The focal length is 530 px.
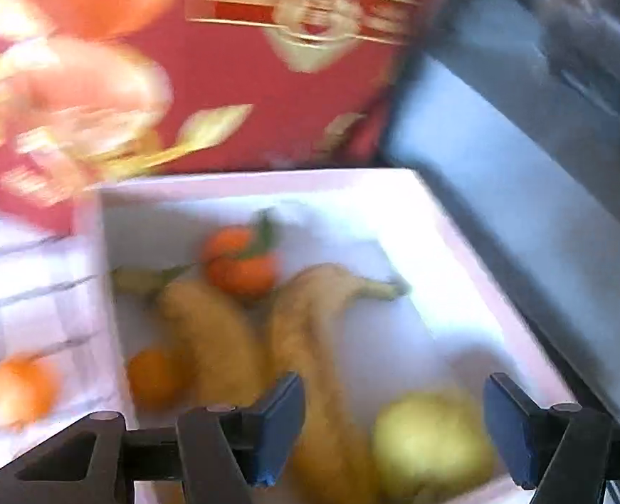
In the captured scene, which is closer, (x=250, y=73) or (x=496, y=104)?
(x=250, y=73)

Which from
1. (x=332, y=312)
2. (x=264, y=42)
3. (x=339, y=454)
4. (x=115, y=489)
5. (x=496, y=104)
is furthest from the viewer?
(x=496, y=104)

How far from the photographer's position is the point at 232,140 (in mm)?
284

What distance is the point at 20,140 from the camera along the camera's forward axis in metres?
0.264

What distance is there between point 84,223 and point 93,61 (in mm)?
78

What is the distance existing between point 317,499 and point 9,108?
25.1 cm

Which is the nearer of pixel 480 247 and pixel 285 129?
pixel 285 129

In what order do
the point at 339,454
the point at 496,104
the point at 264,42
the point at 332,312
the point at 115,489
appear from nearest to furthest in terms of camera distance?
the point at 115,489 → the point at 339,454 → the point at 264,42 → the point at 332,312 → the point at 496,104

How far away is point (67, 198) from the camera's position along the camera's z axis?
0.287 metres

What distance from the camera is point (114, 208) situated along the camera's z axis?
26.4cm

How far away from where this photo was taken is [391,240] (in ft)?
1.159

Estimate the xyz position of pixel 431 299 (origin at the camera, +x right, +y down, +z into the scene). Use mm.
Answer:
(74, 29, 321)

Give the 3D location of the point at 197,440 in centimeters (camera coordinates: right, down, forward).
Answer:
(-2.0, 3.2, 8.8)

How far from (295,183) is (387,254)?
0.093m

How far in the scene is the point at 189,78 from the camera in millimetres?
252

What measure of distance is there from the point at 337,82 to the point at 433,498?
21.6 centimetres

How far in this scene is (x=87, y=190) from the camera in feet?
0.817

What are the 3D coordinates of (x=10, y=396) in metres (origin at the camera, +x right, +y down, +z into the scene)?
(-0.140, 0.065, 0.211)

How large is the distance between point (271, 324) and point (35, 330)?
13.1 centimetres

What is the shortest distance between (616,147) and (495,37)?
0.128 metres

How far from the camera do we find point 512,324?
259 mm

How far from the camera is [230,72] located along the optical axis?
10.12 inches

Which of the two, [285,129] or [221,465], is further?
[285,129]
